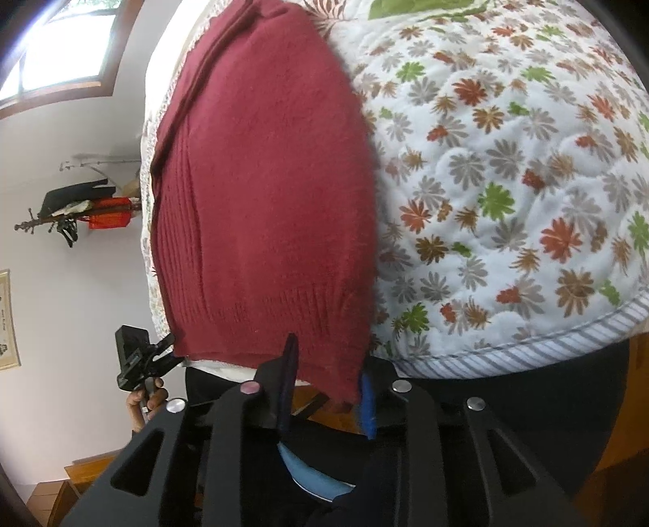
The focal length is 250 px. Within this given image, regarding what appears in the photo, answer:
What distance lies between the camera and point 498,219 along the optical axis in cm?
7.0

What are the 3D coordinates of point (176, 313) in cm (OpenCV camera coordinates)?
(-24.9, 6.2, 36.4)

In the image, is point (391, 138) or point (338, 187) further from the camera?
point (338, 187)

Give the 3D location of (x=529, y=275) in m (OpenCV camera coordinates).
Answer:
(0.066, -0.001, 0.060)

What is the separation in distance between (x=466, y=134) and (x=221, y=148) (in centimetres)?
21.0

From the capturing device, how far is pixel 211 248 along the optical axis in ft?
0.775

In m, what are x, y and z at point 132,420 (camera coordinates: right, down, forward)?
(-0.371, 0.277, 0.313)

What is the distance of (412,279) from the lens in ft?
0.333

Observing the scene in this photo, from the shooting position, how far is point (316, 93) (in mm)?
117

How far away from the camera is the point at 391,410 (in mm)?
68

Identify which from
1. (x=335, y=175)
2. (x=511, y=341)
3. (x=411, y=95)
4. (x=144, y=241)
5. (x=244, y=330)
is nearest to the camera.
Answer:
(x=511, y=341)

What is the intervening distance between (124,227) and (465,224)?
99.03 inches

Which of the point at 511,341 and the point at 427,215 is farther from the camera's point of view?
the point at 427,215

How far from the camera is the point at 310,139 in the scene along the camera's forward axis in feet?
0.409

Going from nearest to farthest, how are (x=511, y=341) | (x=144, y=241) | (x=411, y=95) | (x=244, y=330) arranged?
1. (x=511, y=341)
2. (x=411, y=95)
3. (x=244, y=330)
4. (x=144, y=241)

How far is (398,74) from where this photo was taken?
8.7cm

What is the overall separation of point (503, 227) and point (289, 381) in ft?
0.309

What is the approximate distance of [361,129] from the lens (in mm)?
105

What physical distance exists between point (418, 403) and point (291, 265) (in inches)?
4.10

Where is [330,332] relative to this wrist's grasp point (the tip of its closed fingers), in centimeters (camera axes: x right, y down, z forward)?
(0.2, -0.7, 0.1)

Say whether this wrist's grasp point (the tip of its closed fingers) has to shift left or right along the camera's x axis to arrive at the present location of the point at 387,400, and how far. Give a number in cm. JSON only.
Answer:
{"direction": "right", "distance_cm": 1.9}

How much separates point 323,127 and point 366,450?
343 millimetres

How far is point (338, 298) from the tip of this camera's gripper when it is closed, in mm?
27

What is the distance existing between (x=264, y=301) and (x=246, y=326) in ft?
0.157

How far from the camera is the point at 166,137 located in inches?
12.60

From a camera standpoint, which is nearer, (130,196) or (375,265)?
(375,265)

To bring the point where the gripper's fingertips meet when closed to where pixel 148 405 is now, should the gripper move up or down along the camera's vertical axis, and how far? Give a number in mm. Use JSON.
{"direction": "down", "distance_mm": 200}
